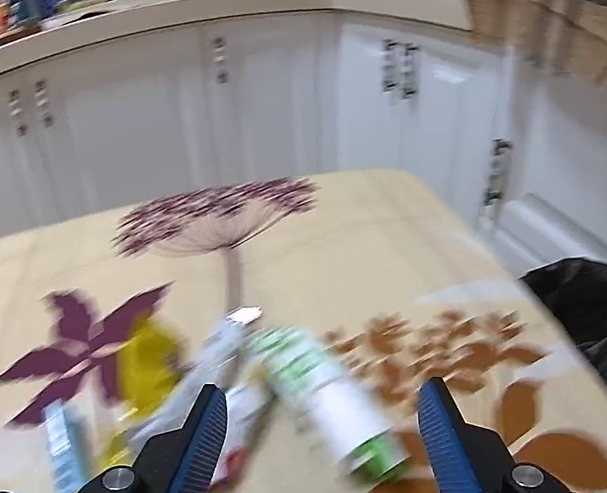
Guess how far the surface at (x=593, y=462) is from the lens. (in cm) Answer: 15.0 centimeters
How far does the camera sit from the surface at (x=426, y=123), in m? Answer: 0.813 meters
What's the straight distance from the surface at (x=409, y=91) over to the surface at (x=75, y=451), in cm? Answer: 84.4 centimeters
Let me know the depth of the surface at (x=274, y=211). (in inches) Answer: 13.6 inches
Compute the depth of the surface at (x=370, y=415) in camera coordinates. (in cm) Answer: 16.2 centimeters
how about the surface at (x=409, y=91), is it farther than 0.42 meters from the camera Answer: Yes
